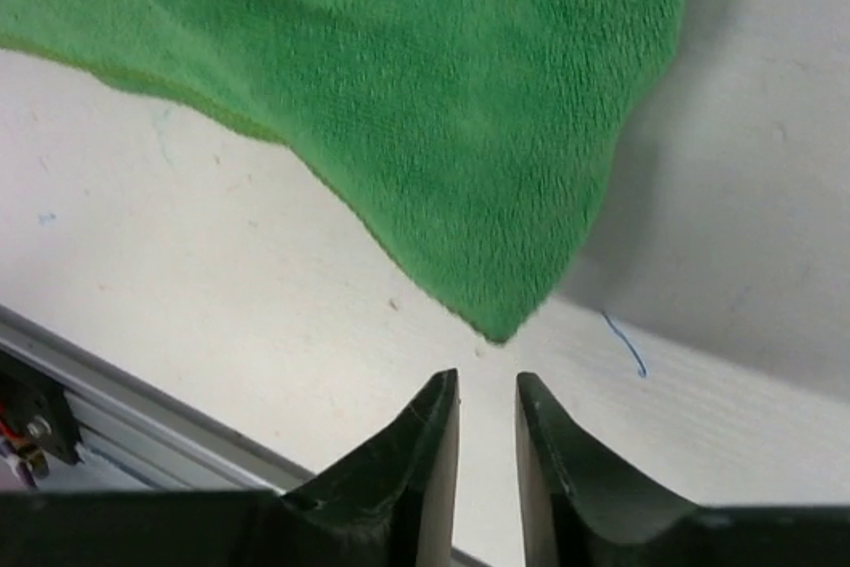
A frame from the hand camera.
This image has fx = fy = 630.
the green towel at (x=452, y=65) axial distance ahead of gripper ... 29mm.
sideways move to the green towel ... Left: 6mm.
